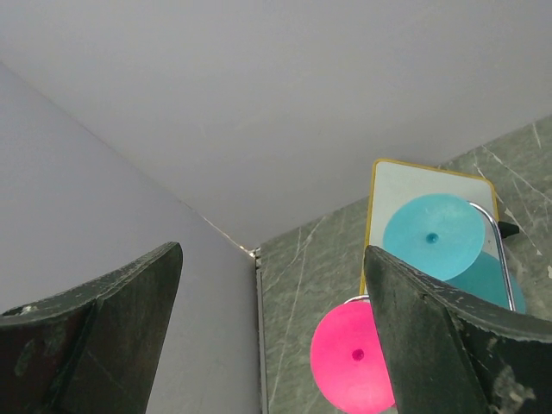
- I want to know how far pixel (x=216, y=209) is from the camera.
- The camera is 74.2 centimetres from pixel (x=216, y=209).
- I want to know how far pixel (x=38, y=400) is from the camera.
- The camera is 6.5 centimetres from pixel (x=38, y=400).
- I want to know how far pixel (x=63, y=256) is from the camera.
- The camera is 42.9 centimetres from pixel (x=63, y=256).
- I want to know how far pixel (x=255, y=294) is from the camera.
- The camera is 79.9 centimetres from pixel (x=255, y=294).
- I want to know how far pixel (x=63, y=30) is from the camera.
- The camera is 45.6 centimetres from pixel (x=63, y=30).
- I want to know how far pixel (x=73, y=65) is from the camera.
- The camera is 48.9 centimetres from pixel (x=73, y=65).
